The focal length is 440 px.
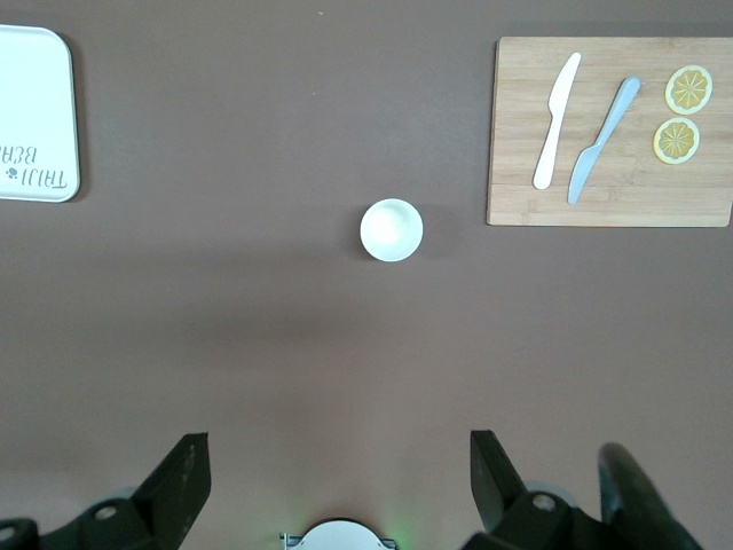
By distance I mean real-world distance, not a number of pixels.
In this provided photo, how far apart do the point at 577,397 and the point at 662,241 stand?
258mm

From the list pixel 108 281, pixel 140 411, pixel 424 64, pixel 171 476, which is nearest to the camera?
pixel 171 476

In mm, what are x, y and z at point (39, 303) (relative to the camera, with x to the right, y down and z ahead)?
(-485, 39, 646)

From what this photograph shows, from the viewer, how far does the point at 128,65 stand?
0.581 metres

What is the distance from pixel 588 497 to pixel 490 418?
0.216 metres

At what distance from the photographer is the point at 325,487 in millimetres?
704

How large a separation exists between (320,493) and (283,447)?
0.324ft

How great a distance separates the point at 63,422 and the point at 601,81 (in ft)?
3.031

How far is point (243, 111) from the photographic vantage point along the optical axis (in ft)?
1.943

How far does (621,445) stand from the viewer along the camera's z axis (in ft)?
2.245

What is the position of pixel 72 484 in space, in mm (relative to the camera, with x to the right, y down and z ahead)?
(-476, 333, 706)

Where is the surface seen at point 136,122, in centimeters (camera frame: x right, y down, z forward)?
(-31.4, -21.0, 59.5)

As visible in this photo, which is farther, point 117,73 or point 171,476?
point 117,73

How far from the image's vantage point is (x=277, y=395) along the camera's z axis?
0.673 m

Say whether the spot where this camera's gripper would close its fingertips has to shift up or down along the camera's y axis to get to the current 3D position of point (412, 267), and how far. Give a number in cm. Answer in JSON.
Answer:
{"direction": "up", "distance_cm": 7.3}

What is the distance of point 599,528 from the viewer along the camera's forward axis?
10.1 cm

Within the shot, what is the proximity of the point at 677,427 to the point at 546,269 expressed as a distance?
33.5 centimetres

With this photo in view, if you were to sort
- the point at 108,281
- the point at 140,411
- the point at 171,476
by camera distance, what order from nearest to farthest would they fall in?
the point at 171,476 → the point at 108,281 → the point at 140,411

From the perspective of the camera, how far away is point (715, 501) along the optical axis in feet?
2.313

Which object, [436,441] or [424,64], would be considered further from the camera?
[436,441]

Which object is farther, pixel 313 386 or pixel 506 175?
pixel 313 386

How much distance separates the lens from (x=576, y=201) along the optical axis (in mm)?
601

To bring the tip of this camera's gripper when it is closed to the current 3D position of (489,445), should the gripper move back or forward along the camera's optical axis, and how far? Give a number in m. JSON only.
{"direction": "back", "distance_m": 0.030}

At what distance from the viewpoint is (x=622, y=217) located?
60.7 cm

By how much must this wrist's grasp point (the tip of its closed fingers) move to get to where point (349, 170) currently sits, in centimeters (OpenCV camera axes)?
(-1.5, -20.6, 44.3)

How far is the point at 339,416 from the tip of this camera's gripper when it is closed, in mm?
540

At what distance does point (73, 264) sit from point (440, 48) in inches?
23.34
